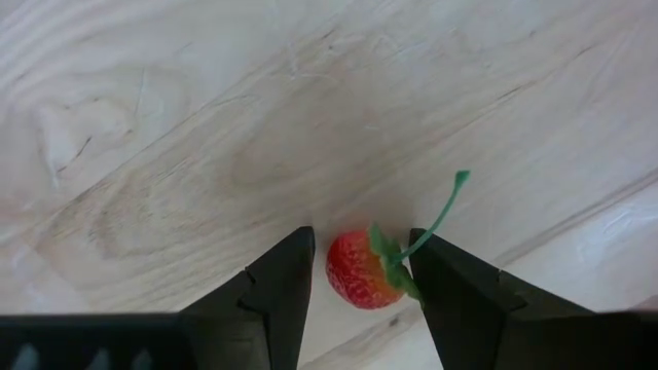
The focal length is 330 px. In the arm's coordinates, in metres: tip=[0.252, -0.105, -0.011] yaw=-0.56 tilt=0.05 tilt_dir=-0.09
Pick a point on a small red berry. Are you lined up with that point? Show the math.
Small red berry: pixel (361, 269)
Spot straight below the gripper: (362, 245)
Gap right in the picture ≈ -0.002 m
Gap up in the picture ≈ -0.002 m
Picture right, in the arm's axes = (cos(yaw), sin(yaw)) = (cos(-0.56), sin(-0.56)) = (0.847, -0.531)
Picture up, in the arm's axes = (-sin(yaw), cos(yaw)) = (0.531, 0.847)
Move = gap right × picture right + gap up × picture up = -0.002 × (0.847, -0.531) + (-0.002) × (0.531, 0.847) = (-0.003, -0.001) m
New position = tip + move = (0.252, -0.105) + (-0.003, -0.001) = (0.249, -0.106) m
Length of the move = √((-0.003)² + (-0.001)²) = 0.003 m
Lined up (within 0.02 m)? 0.003 < 0.02, so yes
